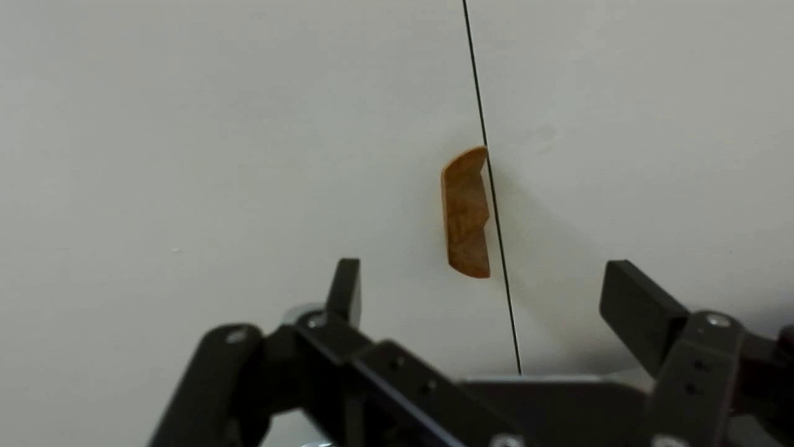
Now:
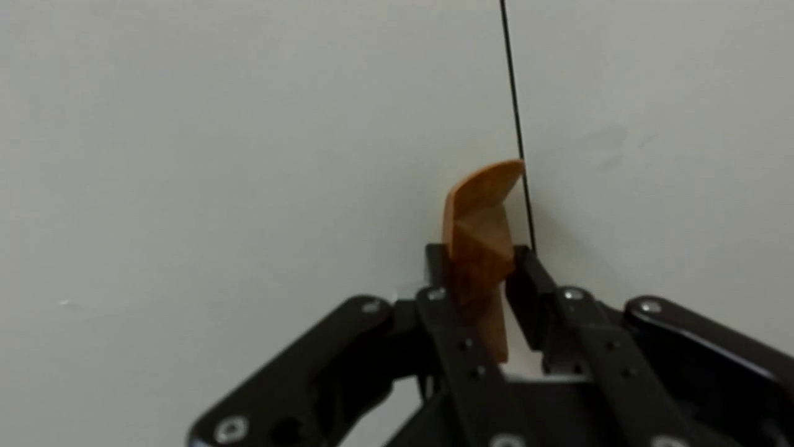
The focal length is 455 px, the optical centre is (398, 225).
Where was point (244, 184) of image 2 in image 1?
[297, 164]
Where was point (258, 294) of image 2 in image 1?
[307, 240]
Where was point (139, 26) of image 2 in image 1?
[226, 59]
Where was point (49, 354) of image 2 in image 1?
[161, 284]
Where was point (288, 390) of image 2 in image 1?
on the gripper
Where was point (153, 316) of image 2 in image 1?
[234, 256]
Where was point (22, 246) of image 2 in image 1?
[144, 209]
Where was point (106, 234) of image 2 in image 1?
[202, 200]
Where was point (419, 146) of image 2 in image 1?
[416, 137]
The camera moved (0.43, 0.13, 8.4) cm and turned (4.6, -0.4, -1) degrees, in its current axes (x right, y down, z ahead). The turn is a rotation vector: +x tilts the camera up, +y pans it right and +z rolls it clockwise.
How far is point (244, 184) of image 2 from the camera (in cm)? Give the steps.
Same point in image 1: (297, 164)
Lens distortion: small
Corrected for the turn = (297, 164) rotated by (-4.6, 0.4, 1) degrees = (302, 199)
Parallax in x = 302 − 244 = 58 px
Pixels from centre = 302 − 398 = -96 px
Depth = (focal length × move right − pixels from centre × move ahead) / parallax = (455 × 0.43 − (-96) × 8.4) / 58 = (195.65 − (-806.4)) / 58 = 1002.05 / 58 = 17.3 cm
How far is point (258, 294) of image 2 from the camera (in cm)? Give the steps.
Same point in image 1: (307, 240)
Lens distortion: small
Corrected for the turn = (307, 240) rotated by (-4.6, 0.4, 1) degrees = (309, 275)
Parallax in x = 309 − 258 = 51 px
Pixels from centre = 309 − 398 = -89 px
Depth = (focal length × move right − pixels from centre × move ahead) / parallax = (455 × 0.43 − (-89) × 8.4) / 51 = (195.65 − (-747.6)) / 51 = 943.25 / 51 = 18.5 cm
